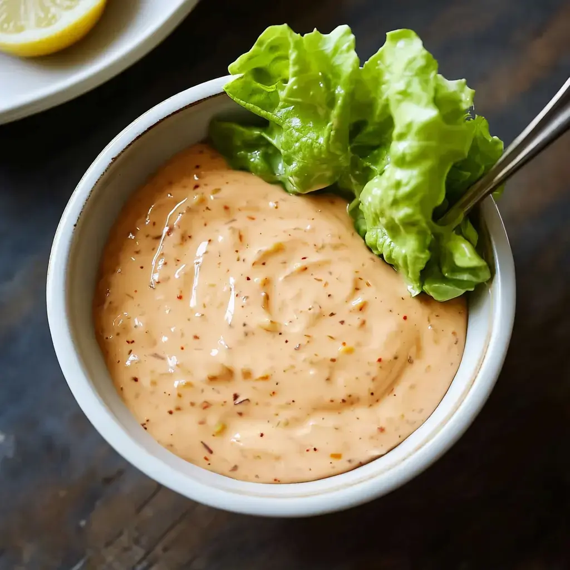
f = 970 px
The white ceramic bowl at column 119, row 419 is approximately 4 inches in width.
